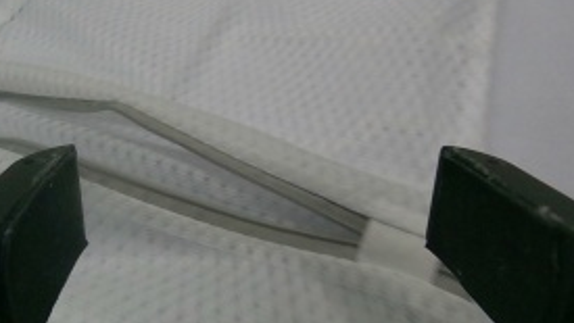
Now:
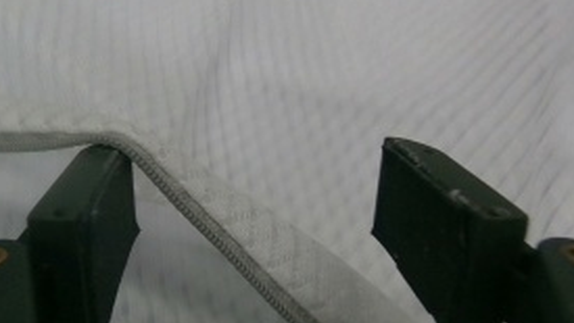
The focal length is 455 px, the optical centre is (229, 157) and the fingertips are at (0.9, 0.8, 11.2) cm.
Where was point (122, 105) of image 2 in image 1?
[148, 66]
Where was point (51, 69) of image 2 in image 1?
[108, 50]
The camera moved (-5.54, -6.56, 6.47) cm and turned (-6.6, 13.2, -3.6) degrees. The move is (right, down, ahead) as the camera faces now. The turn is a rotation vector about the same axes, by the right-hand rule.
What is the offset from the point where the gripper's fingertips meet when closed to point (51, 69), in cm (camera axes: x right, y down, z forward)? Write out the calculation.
In image 1: (108, 50)
Lens distortion: small
With the camera's turn undone = (108, 50) rotated by (6.6, -13.2, 3.6) degrees = (-11, -33)
Disparity in y = -33 − 69 = -102 px
Pixels from centre = -33 − 157 = -190 px
Depth = (focal length × move down − pixels from centre × move ahead) ÷ disparity = (455 × (-6.56) − (-190) × 6.47) ÷ (-102) = (-2984.8 − (-1229.3)) ÷ (-102) = -1755.5 ÷ (-102) = 17.2 cm
Right of the camera = (x − centre x) × depth ÷ focal length = (51 − 229) × 17.2 ÷ 455 = -6.7 cm
Down from the camera = (y − centre y) × depth ÷ focal length = (69 − 157) × 17.2 ÷ 455 = -3.3 cm
From the fingertips = (right, down, depth) − fingertips = (-6.7, -3.3, 17.2) − (0.9, 0.8, 11.2) = (-7.6, -4.1, 6.0) cm
Would closing now pinch that exact spot? no
